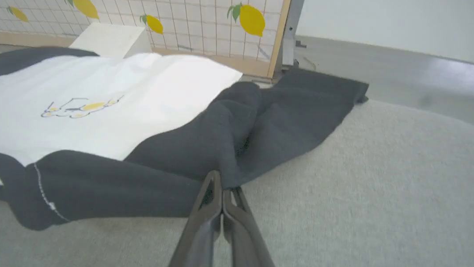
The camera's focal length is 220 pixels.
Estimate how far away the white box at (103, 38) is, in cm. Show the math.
True span ~ 25.3 cm
Edges: (78, 36), (150, 44)
Span in the image = sqrt((150 - 78)**2 + (44 - 36)**2) = 72 px
Distance = focal length * true span / span in the image = 220 * 25.3 / 72 = 77.3 cm
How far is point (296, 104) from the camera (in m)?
0.256
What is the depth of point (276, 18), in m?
0.647
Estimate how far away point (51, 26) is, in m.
0.861
